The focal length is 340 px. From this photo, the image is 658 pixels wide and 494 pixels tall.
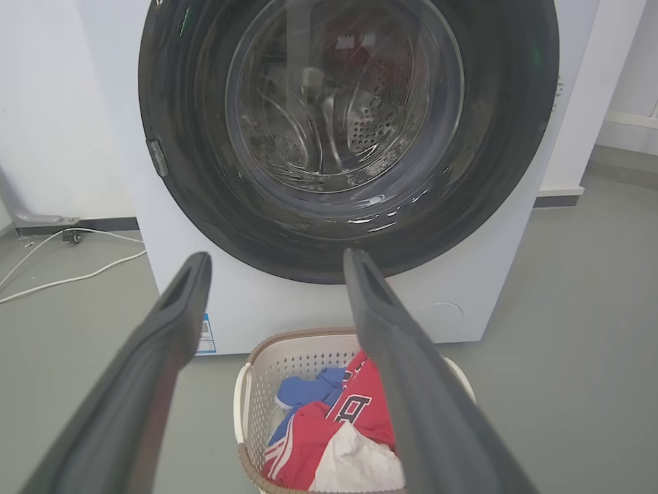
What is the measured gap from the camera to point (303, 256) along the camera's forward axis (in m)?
0.509

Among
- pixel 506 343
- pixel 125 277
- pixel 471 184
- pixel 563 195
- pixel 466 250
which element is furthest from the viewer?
pixel 563 195

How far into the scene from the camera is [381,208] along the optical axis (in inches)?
20.43

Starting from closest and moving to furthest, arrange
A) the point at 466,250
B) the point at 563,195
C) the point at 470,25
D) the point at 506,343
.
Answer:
1. the point at 470,25
2. the point at 466,250
3. the point at 506,343
4. the point at 563,195

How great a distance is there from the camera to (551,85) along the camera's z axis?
40.5cm

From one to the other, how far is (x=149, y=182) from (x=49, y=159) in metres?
0.837

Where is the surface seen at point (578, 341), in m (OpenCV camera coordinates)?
(0.539, 0.205, 0.773)

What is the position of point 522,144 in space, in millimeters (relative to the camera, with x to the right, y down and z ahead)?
(245, -131, 445)

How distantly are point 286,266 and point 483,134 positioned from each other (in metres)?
0.323

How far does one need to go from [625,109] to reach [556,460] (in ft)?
5.458

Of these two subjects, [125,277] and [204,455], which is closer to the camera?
[204,455]

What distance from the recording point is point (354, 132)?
50.3 cm

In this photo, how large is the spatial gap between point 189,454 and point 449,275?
1.744 ft

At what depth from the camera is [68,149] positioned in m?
0.951

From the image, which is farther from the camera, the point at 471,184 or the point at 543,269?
the point at 543,269

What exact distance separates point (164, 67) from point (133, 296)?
689 millimetres

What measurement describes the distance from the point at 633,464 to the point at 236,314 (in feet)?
2.277

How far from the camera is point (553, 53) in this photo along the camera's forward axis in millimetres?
385

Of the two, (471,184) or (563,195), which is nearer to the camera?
(471,184)

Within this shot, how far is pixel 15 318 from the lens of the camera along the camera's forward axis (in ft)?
2.510

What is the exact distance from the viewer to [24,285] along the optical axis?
871 millimetres

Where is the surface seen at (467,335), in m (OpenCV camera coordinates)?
(0.276, 0.178, 0.711)

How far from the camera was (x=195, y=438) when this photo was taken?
1.813 feet
